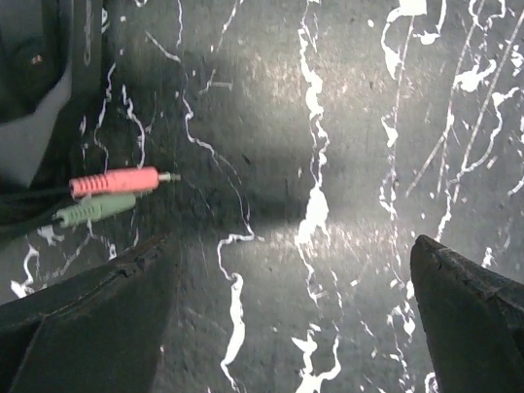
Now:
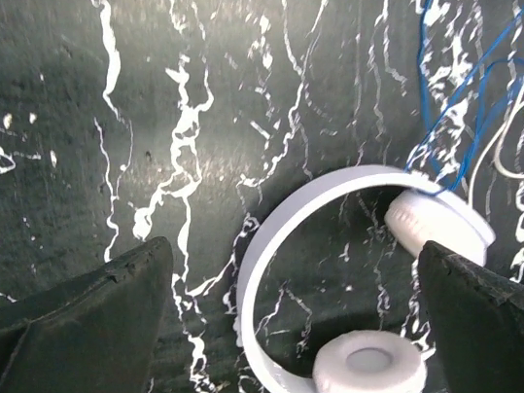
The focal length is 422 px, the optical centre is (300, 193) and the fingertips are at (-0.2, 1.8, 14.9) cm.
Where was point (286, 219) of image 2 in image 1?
out of view
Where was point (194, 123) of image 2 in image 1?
[316, 391]
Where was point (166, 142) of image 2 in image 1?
out of view
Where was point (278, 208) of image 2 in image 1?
out of view
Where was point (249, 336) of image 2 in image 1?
out of view
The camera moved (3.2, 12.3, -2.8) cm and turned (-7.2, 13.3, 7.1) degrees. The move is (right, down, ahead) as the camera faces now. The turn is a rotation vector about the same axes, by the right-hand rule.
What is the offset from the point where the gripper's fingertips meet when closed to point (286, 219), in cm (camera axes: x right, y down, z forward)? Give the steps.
In image 1: out of view, so can't triangulate
Depth ≈ 27.9 cm
Right of the camera = (x − centre x) × depth ÷ focal length = (286 − 300) × 27.9 ÷ 422 = -0.9 cm
Down from the camera = (y − centre y) × depth ÷ focal length = (219 − 193) × 27.9 ÷ 422 = 1.7 cm
From the fingertips = (right, down, depth) − fingertips = (-0.9, 1.7, 27.9) − (-0.2, 1.8, 14.9) = (-0.7, -0.1, 13.0) cm
Between the fingers? no
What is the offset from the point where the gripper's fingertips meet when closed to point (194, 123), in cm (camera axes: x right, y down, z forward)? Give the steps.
In image 1: (316, 391)
Lens distortion: small
Corrected for the turn = (316, 391) rotated by (7.2, -13.3, -7.1) degrees = (239, 334)
Shift in y = 334 − 123 = 211 px
Pixels from centre = 334 − 193 = 141 px
Depth = (focal length × move down − pixels from centre × move ahead) ÷ shift = (422 × 12.3 − 141 × (-2.8)) ÷ 211 = (5190.6 − (-394.8)) ÷ 211 = 5585.4 ÷ 211 = 26.5 cm
Right of the camera = (x − centre x) × depth ÷ focal length = (194 − 300) × 26.5 ÷ 422 = -6.7 cm
Down from the camera = (y − centre y) × depth ÷ focal length = (123 − 193) × 26.5 ÷ 422 = -4.4 cm
From the fingertips = (right, down, depth) − fingertips = (-6.7, -4.4, 26.5) − (-0.2, 1.8, 14.9) = (-6.5, -6.2, 11.6) cm
Between the fingers? no
